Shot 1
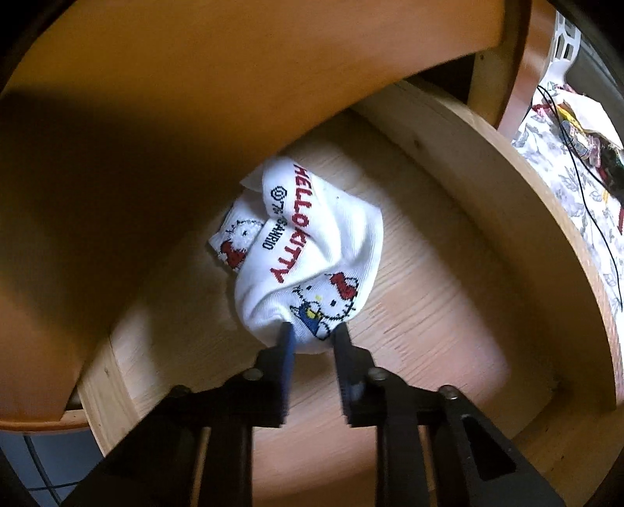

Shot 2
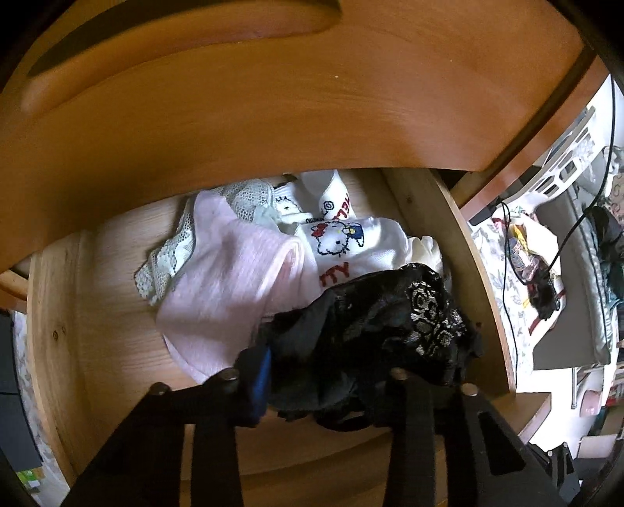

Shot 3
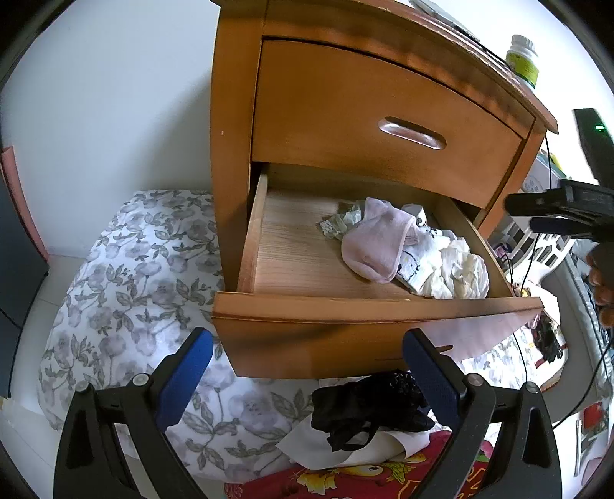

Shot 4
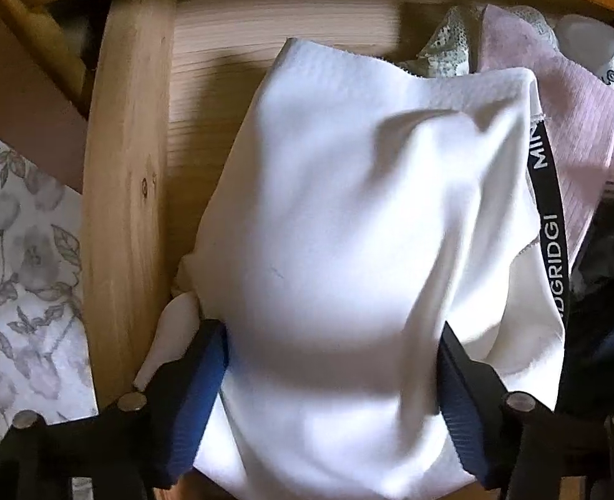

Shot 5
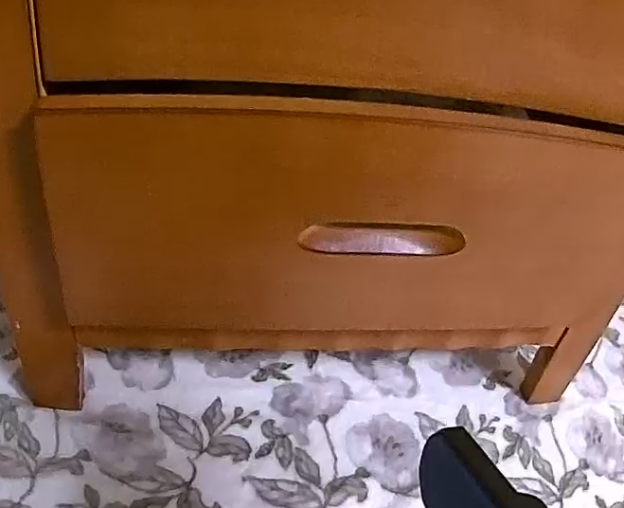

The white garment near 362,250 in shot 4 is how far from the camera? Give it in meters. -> 0.100 metres
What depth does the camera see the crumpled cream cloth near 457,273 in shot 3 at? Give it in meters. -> 0.278 metres
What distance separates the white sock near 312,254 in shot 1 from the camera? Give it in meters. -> 0.117 metres
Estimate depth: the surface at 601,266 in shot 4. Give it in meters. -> 0.128 metres
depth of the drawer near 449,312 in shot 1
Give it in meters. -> 0.107 metres
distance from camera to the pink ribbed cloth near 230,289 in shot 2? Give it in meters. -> 0.124 metres
